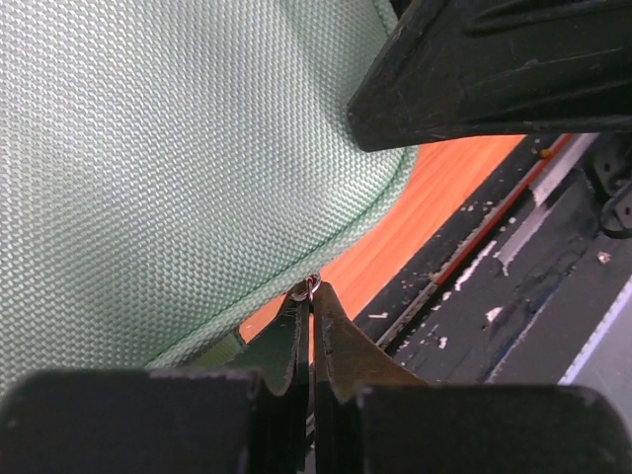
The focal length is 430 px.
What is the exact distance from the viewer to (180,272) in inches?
3.91

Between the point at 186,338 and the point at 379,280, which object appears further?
the point at 379,280

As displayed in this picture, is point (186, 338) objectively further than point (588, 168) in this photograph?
No

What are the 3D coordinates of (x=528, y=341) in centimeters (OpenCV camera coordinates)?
(14.1, 6.9, 28.1)

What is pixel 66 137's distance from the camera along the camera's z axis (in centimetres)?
9.3

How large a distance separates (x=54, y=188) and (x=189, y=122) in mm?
33

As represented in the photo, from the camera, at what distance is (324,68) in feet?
0.370

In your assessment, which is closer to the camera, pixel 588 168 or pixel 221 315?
pixel 221 315

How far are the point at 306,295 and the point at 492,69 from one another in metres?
0.076

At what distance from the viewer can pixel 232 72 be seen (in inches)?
4.17

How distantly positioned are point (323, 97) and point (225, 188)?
0.116 feet

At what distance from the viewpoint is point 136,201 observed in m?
0.097

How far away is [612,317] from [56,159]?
37.0cm

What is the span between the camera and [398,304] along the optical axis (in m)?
0.264

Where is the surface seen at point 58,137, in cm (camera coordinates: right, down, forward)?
(-5.6, -2.2, 9.2)

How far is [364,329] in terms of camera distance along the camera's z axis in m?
0.254

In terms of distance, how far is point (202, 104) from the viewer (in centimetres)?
10.4
